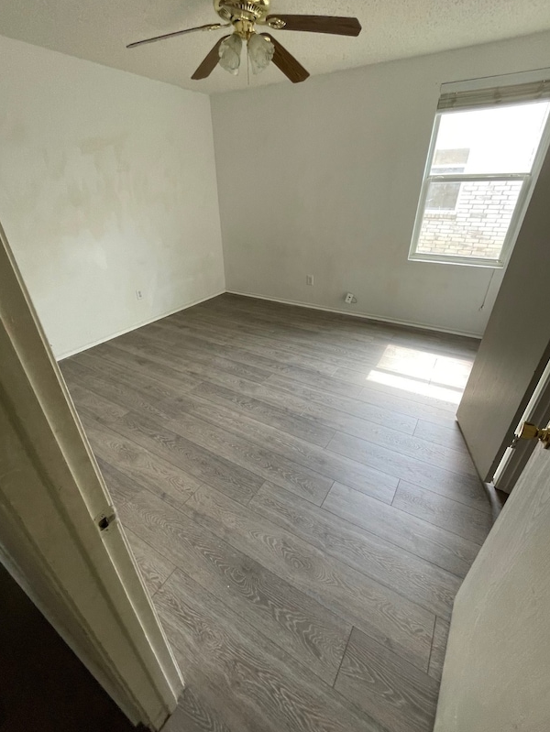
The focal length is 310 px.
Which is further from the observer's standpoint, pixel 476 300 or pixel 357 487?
pixel 476 300

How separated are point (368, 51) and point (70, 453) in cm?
345

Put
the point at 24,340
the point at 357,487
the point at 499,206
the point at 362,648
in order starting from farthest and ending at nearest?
the point at 499,206 > the point at 357,487 > the point at 362,648 > the point at 24,340

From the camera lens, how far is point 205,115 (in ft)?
11.7

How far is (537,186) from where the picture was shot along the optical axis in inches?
56.6

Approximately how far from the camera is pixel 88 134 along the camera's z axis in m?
2.58

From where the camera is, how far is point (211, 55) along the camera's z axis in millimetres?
1821

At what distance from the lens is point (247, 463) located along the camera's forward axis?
1.78m

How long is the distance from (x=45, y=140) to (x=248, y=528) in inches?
124

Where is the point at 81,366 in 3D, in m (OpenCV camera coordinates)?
(-1.73, 0.00, 2.73)

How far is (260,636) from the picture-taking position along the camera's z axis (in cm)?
110

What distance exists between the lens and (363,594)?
1.22 metres

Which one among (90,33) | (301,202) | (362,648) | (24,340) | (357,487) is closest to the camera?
(24,340)

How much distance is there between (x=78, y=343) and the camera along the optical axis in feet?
9.82

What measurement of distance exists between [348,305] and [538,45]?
94.6 inches

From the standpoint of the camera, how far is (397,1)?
69.4 inches

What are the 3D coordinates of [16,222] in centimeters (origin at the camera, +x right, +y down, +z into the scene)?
(-200, -111, 233)

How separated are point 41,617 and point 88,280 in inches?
106

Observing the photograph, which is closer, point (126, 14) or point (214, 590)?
point (214, 590)

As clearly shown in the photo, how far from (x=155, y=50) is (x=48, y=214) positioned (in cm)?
150

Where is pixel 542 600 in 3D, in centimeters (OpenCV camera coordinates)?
(44, 39, 53)

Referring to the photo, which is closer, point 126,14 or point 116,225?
point 126,14

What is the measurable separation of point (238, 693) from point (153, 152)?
402 centimetres
